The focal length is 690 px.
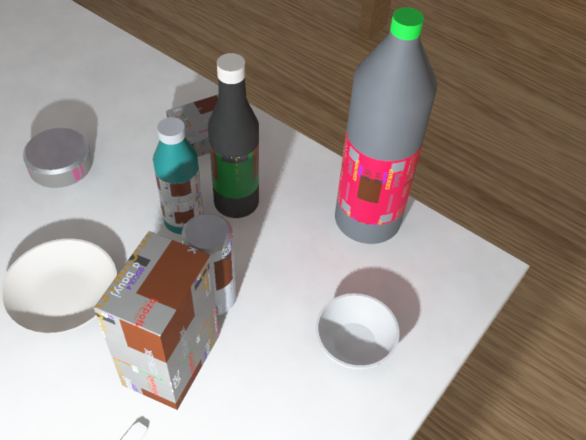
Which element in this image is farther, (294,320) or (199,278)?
(294,320)

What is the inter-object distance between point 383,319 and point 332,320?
0.058m

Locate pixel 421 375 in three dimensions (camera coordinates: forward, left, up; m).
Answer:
(0.771, -0.144, -0.174)

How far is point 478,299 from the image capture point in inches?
32.89

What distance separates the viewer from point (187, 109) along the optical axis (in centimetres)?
97.6

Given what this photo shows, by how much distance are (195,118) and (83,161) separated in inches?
6.51

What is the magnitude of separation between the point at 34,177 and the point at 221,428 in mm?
423

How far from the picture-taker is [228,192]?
858 millimetres

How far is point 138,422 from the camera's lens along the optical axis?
717 millimetres

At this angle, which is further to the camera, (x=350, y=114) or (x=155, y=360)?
(x=350, y=114)

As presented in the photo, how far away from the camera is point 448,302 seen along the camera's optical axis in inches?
32.73

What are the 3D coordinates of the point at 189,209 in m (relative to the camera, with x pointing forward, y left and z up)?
(0.844, 0.127, 0.013)

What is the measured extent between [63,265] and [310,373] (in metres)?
0.327

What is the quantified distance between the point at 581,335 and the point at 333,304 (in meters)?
0.992

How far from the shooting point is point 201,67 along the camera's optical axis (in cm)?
207.5

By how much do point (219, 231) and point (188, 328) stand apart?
106mm

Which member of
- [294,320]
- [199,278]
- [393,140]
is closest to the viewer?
[199,278]

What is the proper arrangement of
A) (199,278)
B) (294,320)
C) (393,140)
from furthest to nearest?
1. (294,320)
2. (393,140)
3. (199,278)

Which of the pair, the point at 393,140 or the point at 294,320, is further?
the point at 294,320

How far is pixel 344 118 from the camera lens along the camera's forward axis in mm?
1964

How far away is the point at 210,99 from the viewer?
0.991m

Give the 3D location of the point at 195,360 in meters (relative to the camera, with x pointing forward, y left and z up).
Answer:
(0.734, 0.104, -0.149)

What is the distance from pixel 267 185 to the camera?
934mm
